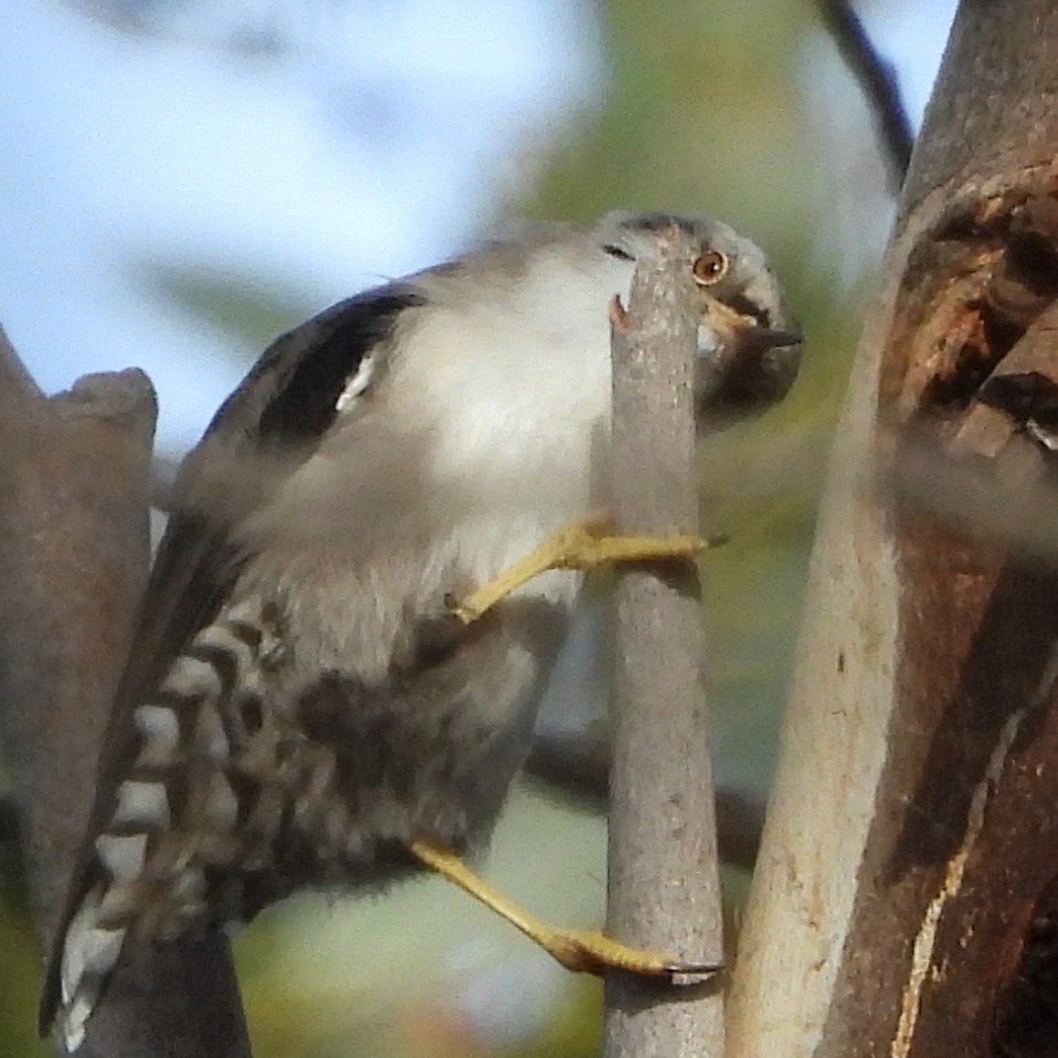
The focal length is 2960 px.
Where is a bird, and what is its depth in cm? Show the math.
Location: (382, 589)
Edge pixels: (66, 1043), (650, 218)
Size in pixels = sqrt((650 - 66)^2 + (1043 - 218)^2) = 1011 px
Real size ≈ 9.3 cm
Distance = focal length * real size / size in pixels = 2960 * 9.3 / 1011 = 27.2 cm
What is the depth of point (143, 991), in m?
0.260
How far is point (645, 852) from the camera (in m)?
0.220
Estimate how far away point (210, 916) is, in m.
0.272
